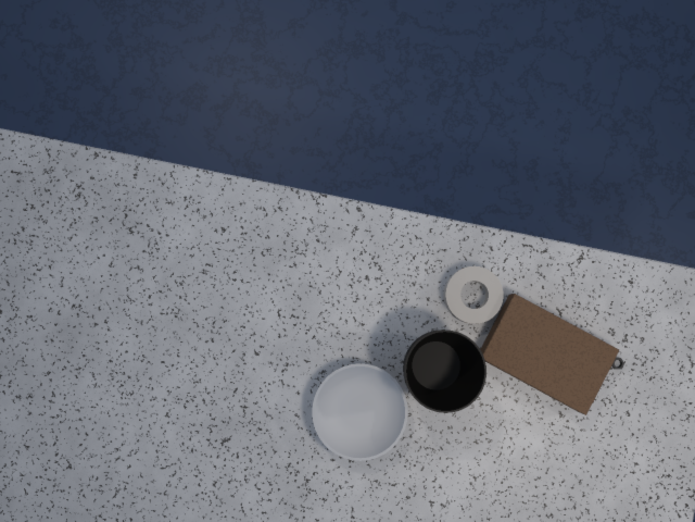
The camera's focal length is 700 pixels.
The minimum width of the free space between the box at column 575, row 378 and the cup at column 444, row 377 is 0.9 centimeters.
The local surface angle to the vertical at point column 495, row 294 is 90 deg.
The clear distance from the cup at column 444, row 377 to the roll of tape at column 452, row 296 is 2.2 centimeters.
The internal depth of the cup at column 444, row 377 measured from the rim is 7.8 centimeters.
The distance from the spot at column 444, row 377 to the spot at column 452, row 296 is 9.4 centimeters.
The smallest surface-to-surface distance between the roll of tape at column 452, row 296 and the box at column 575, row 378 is 0.5 centimeters.
